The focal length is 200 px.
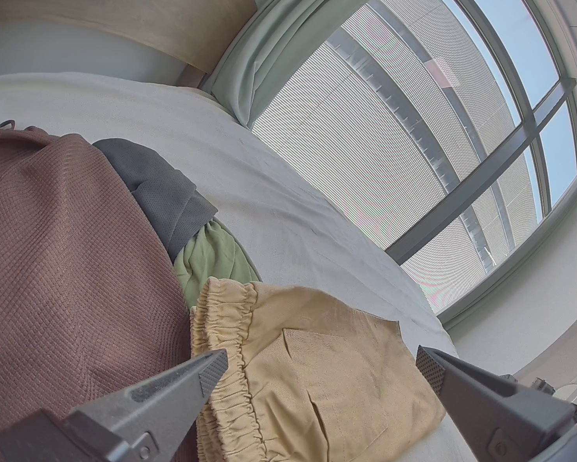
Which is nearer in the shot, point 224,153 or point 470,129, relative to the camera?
point 224,153

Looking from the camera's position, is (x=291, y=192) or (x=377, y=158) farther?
(x=377, y=158)

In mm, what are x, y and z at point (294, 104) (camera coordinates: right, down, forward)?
(14, -667, 987)

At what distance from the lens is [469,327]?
4.379 ft

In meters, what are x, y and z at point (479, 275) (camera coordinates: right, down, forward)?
(1.786, 0.383, 1.364)

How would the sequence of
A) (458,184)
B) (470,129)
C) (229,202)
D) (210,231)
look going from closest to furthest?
1. (210,231)
2. (229,202)
3. (470,129)
4. (458,184)

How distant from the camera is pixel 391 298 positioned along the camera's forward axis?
1.960 ft

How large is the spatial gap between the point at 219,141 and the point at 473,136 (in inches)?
62.03

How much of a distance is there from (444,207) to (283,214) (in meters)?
1.368

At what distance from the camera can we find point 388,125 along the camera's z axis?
1012mm

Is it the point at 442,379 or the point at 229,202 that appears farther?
the point at 229,202

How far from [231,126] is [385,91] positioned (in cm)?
87.5

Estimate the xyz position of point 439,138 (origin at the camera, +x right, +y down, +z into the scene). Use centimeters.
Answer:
(93.7, -62.1, 103.2)

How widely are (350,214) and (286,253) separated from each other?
1.044 m

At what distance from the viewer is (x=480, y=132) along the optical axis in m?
0.967

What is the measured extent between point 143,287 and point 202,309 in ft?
0.148

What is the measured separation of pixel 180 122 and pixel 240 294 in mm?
466

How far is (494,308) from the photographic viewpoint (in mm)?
1219

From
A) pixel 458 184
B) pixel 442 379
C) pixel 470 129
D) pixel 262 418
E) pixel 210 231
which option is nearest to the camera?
pixel 442 379

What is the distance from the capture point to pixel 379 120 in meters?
1.003

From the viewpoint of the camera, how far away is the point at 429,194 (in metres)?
1.223

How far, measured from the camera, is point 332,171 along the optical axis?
1.158 m

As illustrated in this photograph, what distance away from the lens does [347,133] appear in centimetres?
104.7
